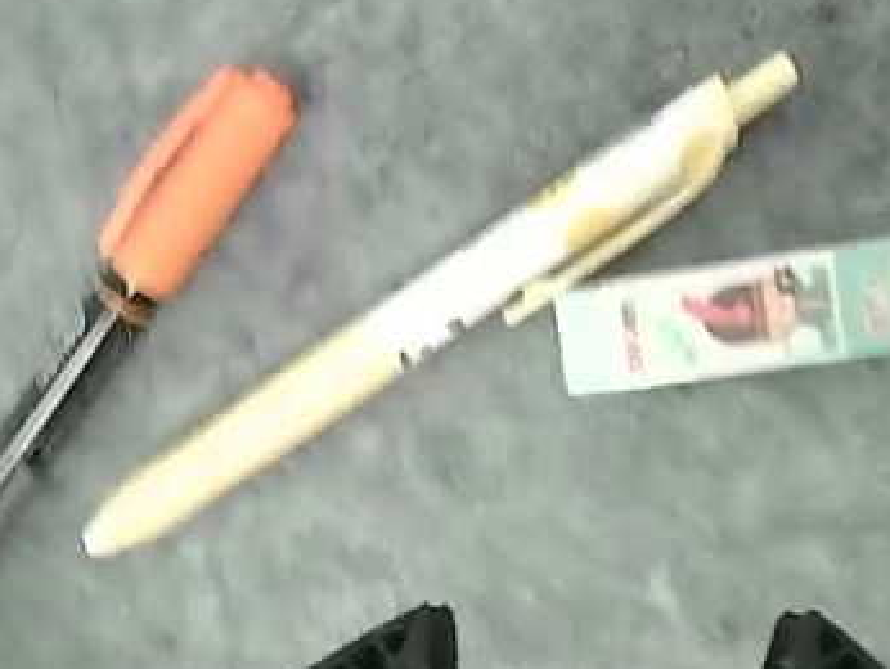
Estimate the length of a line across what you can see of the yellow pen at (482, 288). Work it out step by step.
Real size: about 14.4 cm
Edges: (91, 555), (795, 76)
Apparent size = sqrt((795 - 91)^2 + (555 - 76)^2) = 852 px
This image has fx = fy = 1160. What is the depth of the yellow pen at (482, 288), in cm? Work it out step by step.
Distance = focal length * real size / apparent size = 1160 * 14.4 / 852 = 19.6 cm
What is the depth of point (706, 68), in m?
0.187
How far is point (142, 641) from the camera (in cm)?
21.4
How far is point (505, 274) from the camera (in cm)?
18.7
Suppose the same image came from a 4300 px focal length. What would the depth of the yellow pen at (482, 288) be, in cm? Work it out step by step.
Distance = focal length * real size / apparent size = 4300 * 14.4 / 852 = 72.7 cm
